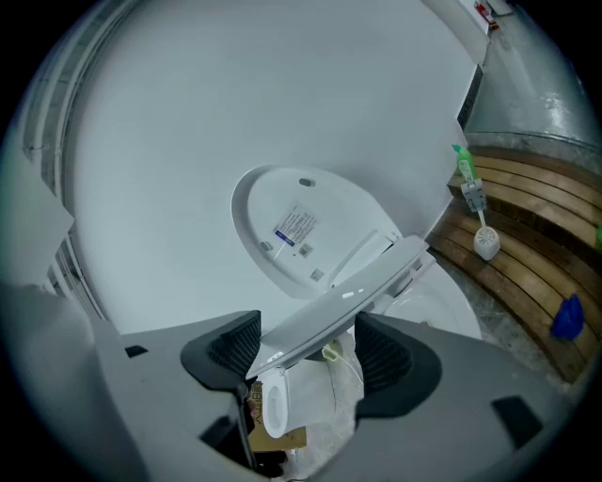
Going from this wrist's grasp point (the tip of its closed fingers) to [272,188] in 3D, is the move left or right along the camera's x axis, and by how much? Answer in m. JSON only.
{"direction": "left", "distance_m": 0.098}

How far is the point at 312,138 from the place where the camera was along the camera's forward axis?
0.450m

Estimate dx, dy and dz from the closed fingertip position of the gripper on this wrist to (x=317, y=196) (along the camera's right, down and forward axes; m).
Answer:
(0.052, -0.198, 0.341)

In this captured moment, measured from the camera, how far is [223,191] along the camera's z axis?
480 millimetres

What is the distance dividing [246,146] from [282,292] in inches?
21.37

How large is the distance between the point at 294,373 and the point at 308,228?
3.246ft

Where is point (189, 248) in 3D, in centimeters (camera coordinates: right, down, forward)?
(-53.3, 3.3, 56.1)

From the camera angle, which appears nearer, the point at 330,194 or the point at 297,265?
the point at 330,194

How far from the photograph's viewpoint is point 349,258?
1.701 feet

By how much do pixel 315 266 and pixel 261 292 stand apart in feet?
1.023

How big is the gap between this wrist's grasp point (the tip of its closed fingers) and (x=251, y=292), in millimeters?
629

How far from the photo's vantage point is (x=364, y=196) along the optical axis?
0.369 meters

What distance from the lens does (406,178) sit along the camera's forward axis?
1.790 ft

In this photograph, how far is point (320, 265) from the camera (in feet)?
1.764

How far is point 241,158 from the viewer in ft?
1.458

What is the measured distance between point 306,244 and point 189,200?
1.686 feet

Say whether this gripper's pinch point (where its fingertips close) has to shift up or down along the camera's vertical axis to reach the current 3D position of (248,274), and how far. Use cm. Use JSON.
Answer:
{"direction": "down", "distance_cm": 9.6}

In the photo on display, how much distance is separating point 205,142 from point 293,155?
34.4 cm

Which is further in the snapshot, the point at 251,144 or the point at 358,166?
the point at 358,166

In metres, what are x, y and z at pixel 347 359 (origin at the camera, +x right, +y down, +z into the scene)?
(0.324, 0.871, 0.848)

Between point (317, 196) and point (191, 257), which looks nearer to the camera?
point (317, 196)

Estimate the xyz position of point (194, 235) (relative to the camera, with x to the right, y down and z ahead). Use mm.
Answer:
(-485, -24, 541)

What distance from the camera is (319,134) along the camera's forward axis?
1.462ft

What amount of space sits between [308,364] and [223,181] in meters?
1.321

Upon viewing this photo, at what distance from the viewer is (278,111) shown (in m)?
0.397
